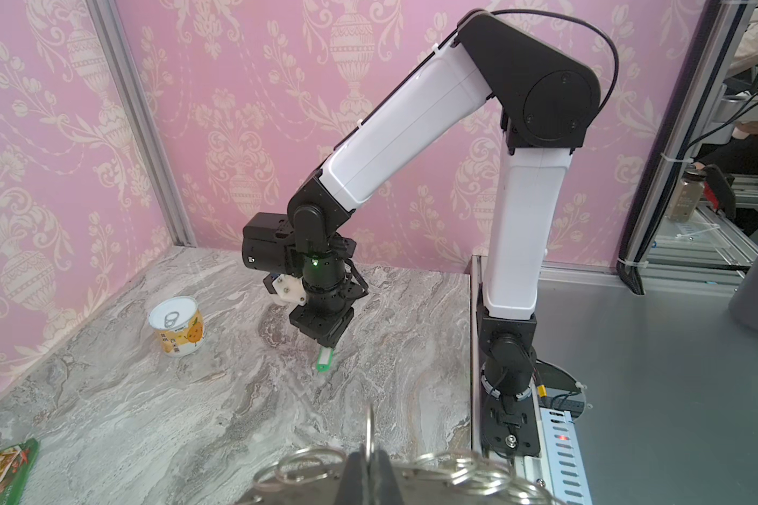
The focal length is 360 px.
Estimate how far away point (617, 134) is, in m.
0.613
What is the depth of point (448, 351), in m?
0.588
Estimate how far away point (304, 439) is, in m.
0.484
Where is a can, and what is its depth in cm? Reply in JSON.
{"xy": [175, 318], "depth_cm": 59.2}
